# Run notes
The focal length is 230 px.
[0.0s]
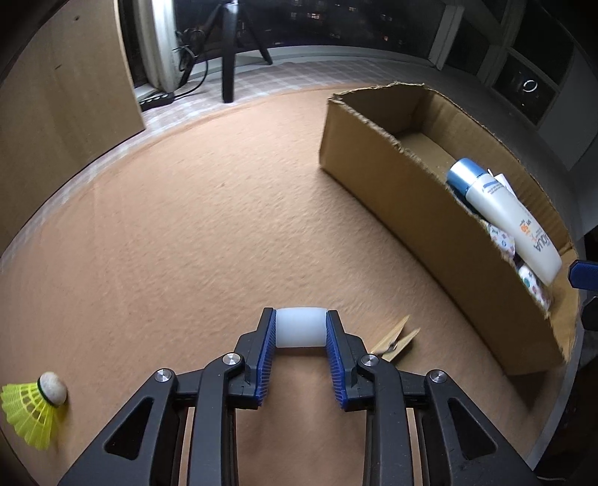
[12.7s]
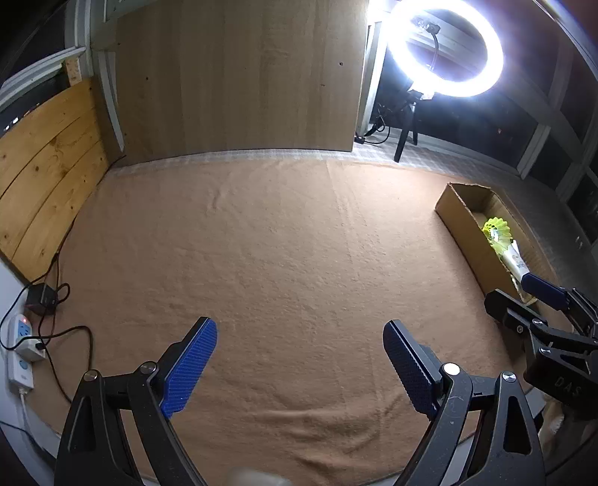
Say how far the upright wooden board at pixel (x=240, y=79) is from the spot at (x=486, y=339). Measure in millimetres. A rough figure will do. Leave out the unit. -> 609
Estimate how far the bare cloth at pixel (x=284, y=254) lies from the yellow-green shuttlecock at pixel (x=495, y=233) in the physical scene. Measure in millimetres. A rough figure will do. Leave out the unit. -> 353
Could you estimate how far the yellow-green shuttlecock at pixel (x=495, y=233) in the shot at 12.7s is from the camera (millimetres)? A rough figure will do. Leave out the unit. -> 287
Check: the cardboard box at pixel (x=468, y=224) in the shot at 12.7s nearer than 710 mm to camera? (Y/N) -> Y
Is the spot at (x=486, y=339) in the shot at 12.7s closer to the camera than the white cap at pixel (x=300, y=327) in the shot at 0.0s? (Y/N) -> N
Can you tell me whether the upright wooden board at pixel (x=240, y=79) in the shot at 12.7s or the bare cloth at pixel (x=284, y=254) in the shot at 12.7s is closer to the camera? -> bare cloth
